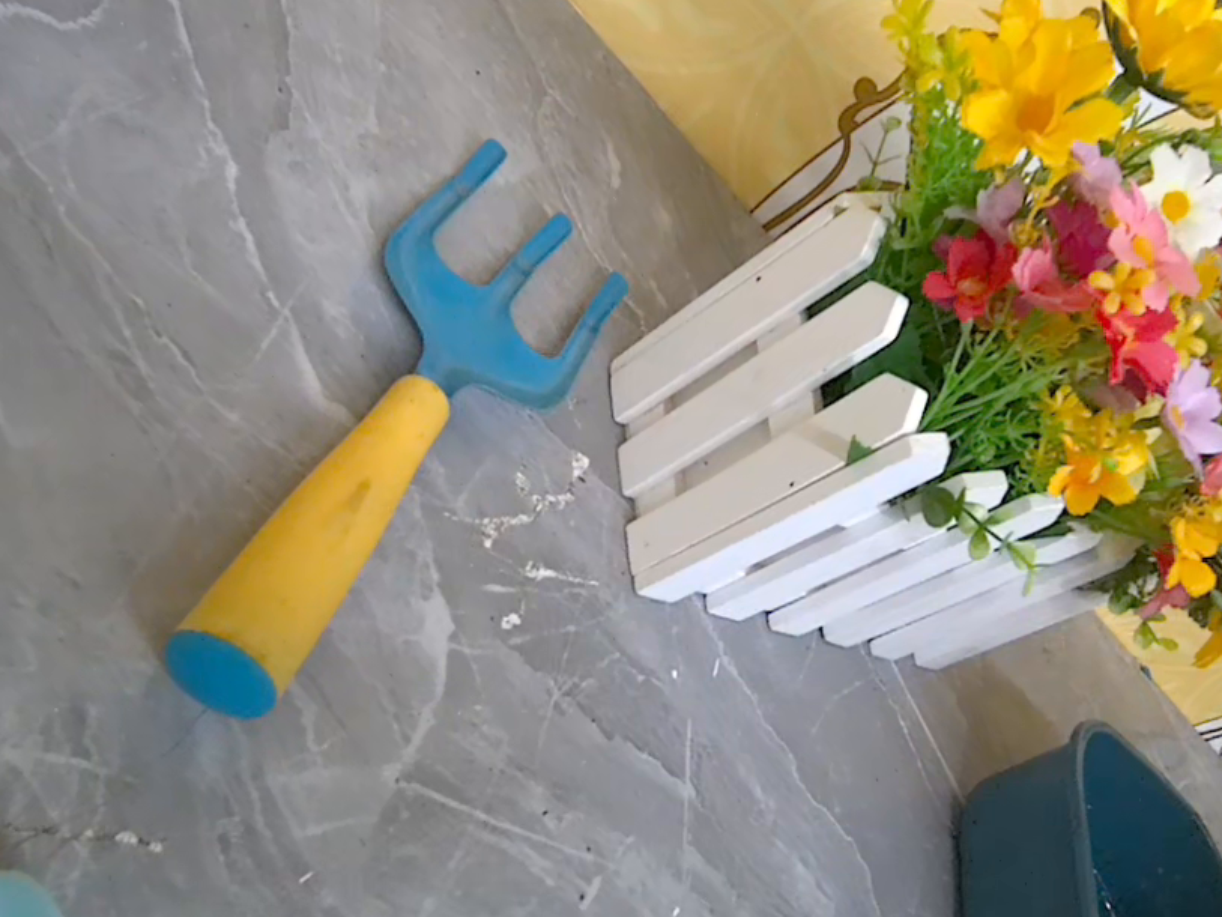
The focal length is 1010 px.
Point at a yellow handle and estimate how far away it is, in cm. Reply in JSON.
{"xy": [241, 645], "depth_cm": 20.9}
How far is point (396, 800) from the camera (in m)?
0.248
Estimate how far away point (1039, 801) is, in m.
0.407
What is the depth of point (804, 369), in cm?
31.2
